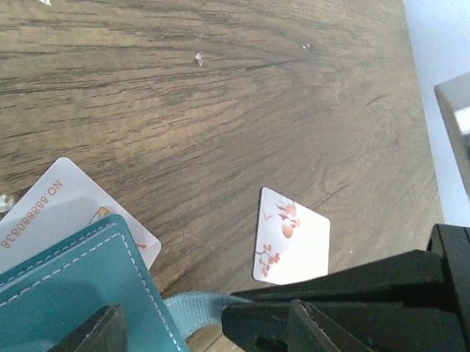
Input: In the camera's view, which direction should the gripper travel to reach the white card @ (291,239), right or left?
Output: right
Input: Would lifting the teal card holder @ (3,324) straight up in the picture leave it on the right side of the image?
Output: no
